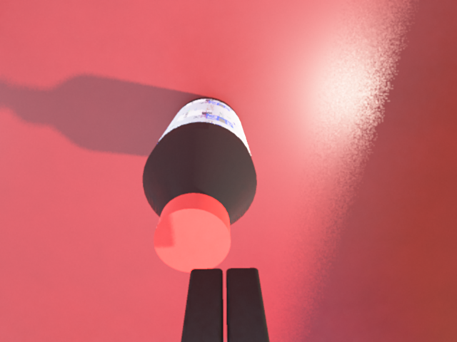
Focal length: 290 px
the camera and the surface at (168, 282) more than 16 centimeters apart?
yes
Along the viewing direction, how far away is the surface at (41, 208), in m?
about 0.303 meters
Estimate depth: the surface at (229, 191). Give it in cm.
about 13.6 centimeters
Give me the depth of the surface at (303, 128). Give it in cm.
about 28.0 centimeters
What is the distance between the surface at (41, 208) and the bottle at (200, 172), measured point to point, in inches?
about 10.0 inches
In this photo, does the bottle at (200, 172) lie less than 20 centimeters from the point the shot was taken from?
yes
